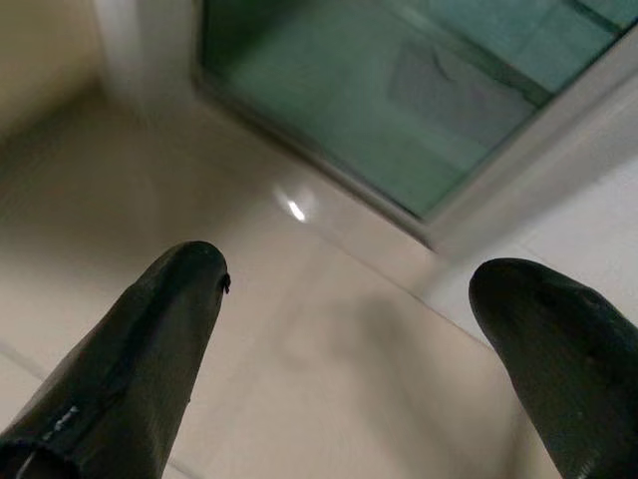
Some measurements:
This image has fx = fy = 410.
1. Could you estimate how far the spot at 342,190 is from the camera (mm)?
924 millimeters.
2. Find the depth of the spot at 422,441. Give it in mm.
792 millimeters.
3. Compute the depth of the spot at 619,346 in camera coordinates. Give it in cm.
6.2 centimeters.
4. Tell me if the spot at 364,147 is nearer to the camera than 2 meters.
Yes.
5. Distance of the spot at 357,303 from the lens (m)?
0.829 meters.
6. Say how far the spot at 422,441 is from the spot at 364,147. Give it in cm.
63.2 centimeters.
